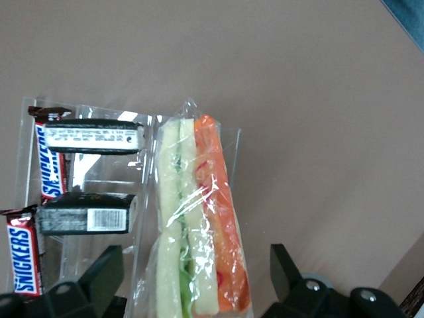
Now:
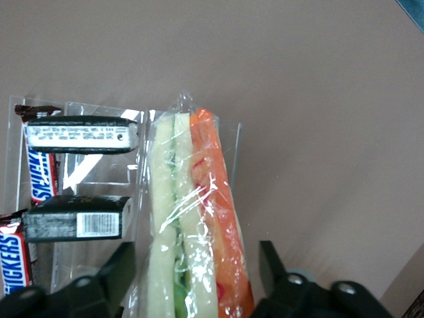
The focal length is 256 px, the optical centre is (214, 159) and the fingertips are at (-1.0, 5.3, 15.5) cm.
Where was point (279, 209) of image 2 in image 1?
[276, 209]
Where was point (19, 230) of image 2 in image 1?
[29, 224]
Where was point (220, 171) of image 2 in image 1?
[221, 172]
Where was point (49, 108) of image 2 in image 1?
[60, 109]
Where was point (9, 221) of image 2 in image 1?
[20, 215]
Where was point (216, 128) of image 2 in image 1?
[218, 133]
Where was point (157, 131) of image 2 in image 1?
[164, 135]
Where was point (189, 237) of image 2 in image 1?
[193, 231]
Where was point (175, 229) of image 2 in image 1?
[180, 224]
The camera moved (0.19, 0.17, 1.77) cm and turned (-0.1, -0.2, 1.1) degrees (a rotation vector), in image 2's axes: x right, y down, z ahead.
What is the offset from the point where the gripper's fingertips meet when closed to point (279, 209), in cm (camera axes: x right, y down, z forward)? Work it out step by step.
Match in image 1: (276, 209)
Lens distortion: small
Corrected for the turn = (276, 209) rotated by (0.1, 0.2, -1.1) degrees = (278, 207)
Shift in y = 207 - 209 = -2 px, too small to triangulate
Estimated depth ~ 38.8 cm
Right of the camera = (x - centre x) * depth / focal length = (279 - 214) * 38.8 / 256 = 9.9 cm
Down from the camera = (y - centre y) * depth / focal length = (209 - 159) * 38.8 / 256 = 7.6 cm
Offset = (right, down, depth) - fingertips = (9.9, 7.6, 38.8) - (-1.0, 5.3, 15.5) = (10.9, 2.3, 23.3) cm
Between the fingers? no
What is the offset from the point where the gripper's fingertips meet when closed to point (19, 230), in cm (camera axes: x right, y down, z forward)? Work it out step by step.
Match in image 1: (29, 224)
Lens distortion: small
Corrected for the turn = (29, 224) rotated by (0.1, 0.2, -1.1) degrees = (32, 227)
Shift in x = 32 - 19 = 13 px
Pixels from centre = 32 - 214 = -182 px
Depth = (focal length * move right - pixels from centre * move ahead) / shift = (256 * 0.19 - (-182) * 1.77) / 13 = (48.64 - (-322.14)) / 13 = 370.78 / 13 = 28.5 cm
Right of the camera ~ -22.0 cm
Down from the camera ~ 8.1 cm
Offset = (right, down, depth) - fingertips = (-22.0, 8.1, 28.5) - (-1.0, 5.3, 15.5) = (-21.0, 2.8, 13.0) cm
Between the fingers? no
